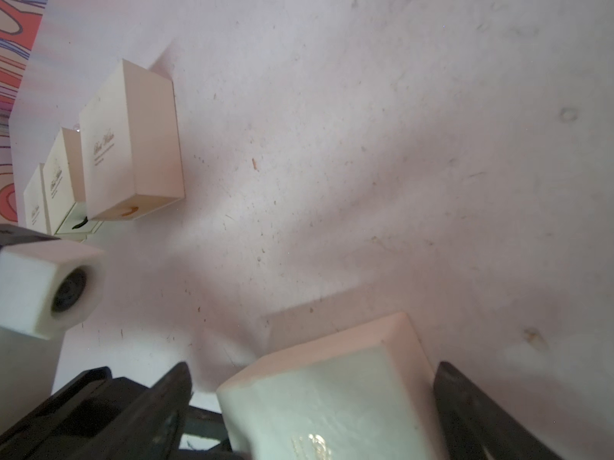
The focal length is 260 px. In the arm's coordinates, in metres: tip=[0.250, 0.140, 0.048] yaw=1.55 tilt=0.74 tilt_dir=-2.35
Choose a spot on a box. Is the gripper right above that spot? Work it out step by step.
Box: at (61, 170)
Spot straight below the gripper: (320, 371)
Offset right in the picture ≈ -0.314 m
Offset up in the picture ≈ 0.111 m
Picture right, in the arm's axes = (cos(yaw), sin(yaw)) = (cos(1.55), sin(1.55)) = (0.021, 1.000)
Picture up, in the arm's axes = (-sin(yaw), cos(yaw)) = (-1.000, 0.021)
Move = offset right × picture right + offset up × picture up = -0.314 × (0.021, 1.000) + 0.111 × (-1.000, 0.021) = (-0.118, -0.312) m
Target = tip + move = (0.250, 0.140) + (-0.118, -0.312) = (0.132, -0.172) m
Distance to move = √((-0.118)² + (-0.312)²) = 0.334 m
Lined up (within 0.02 m)? 0.334 ≥ 0.02, so no
